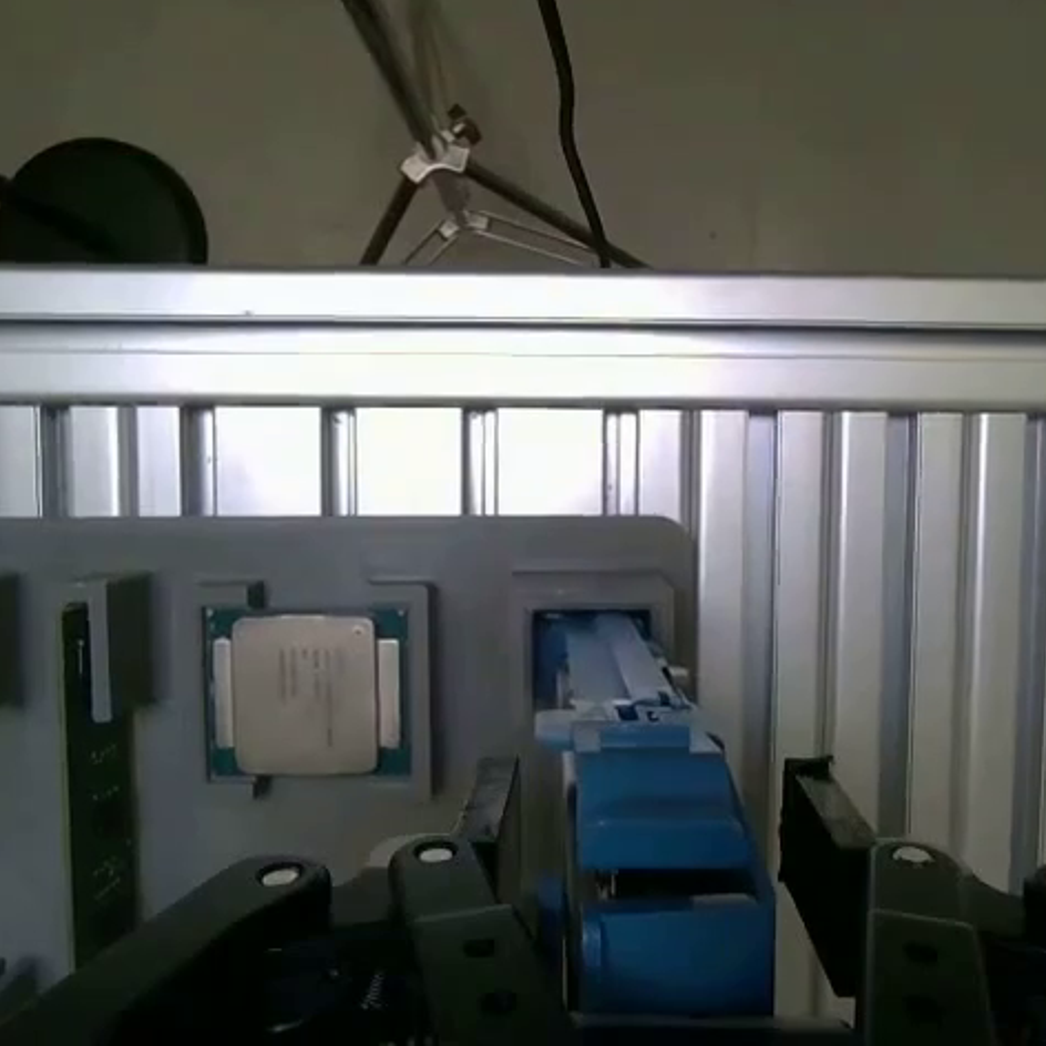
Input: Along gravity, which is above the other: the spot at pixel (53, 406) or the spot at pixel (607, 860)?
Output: the spot at pixel (607, 860)
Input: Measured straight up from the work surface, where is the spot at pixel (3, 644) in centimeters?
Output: 1.7 cm
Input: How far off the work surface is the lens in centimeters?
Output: 24.7 cm
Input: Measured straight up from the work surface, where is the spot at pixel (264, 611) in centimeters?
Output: 1.8 cm
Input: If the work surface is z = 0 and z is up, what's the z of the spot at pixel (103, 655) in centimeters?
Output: 3.1 cm
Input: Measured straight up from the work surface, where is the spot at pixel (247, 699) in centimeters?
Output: 2.2 cm
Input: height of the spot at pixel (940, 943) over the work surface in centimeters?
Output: 17.0 cm
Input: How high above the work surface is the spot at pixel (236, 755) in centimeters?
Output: 2.0 cm
